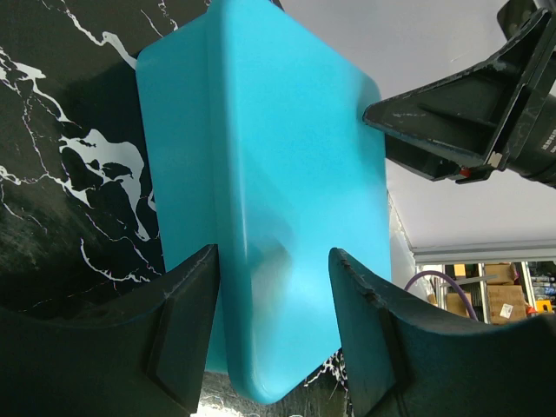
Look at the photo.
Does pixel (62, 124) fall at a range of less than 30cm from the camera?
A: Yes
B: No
A
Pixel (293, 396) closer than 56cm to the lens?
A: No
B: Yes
B
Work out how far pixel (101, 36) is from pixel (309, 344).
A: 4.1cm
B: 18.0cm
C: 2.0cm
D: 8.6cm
B
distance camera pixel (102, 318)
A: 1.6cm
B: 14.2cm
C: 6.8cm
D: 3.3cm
C
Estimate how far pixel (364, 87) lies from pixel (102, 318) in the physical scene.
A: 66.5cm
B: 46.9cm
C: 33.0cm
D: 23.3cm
D
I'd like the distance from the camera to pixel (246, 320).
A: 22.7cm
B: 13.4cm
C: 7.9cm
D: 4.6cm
B
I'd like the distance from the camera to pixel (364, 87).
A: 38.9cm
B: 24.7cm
B
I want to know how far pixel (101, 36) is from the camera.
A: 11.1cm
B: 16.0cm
B
